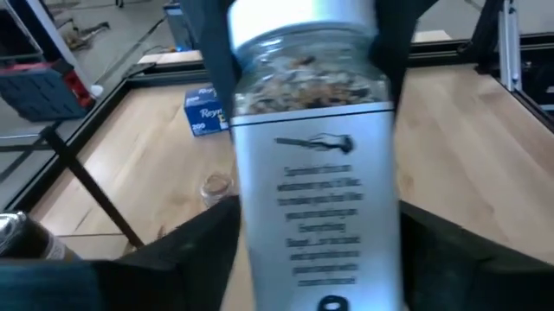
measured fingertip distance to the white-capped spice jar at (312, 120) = 5cm.
